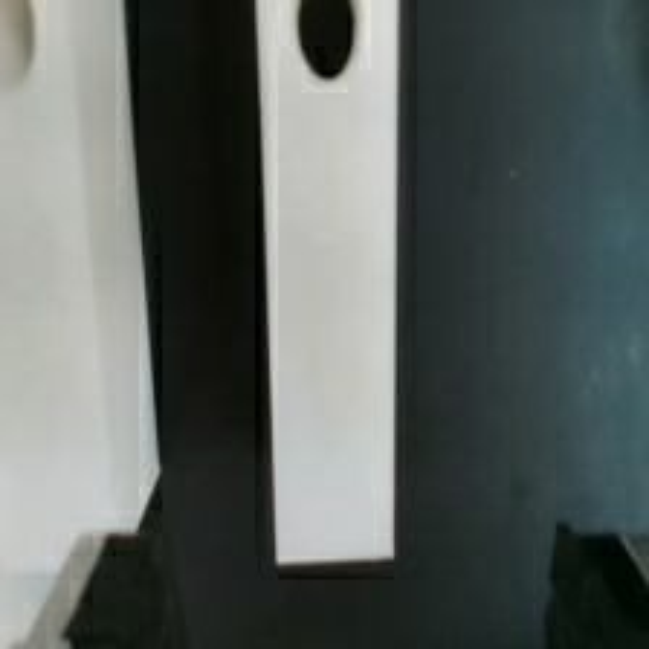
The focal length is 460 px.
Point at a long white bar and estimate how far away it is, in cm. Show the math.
Position in the image: (325, 291)
Opposite edges: (268, 285), (395, 285)
Apparent span = 395 - 268 = 127 px
Actual span ≈ 3.0 cm
Distance = focal length * actual span / apparent span = 460 * 3.0 / 127 = 10.9 cm
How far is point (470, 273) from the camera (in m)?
0.140
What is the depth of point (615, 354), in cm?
14.5
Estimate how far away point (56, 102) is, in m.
0.106
